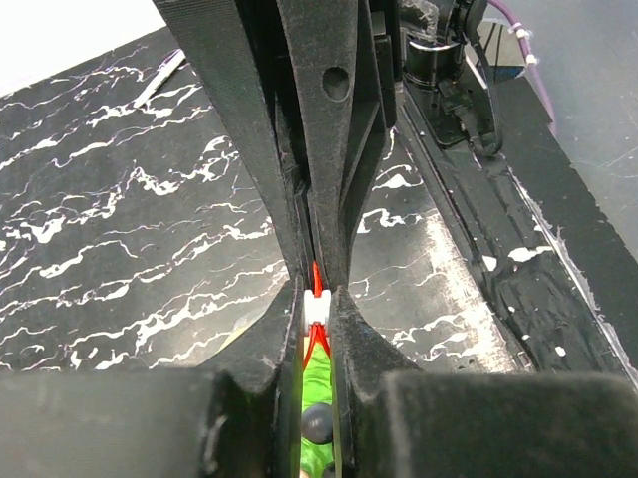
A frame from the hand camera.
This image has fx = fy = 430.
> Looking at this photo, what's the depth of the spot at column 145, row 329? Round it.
Looks like 17in.
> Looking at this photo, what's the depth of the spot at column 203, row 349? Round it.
Looks like 16in.
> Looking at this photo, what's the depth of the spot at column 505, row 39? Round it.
Looks like 19in.
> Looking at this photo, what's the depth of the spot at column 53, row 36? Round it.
Looks like 23in.
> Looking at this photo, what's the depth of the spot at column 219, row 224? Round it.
Looks like 18in.
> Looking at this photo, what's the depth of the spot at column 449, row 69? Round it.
Looks like 17in.
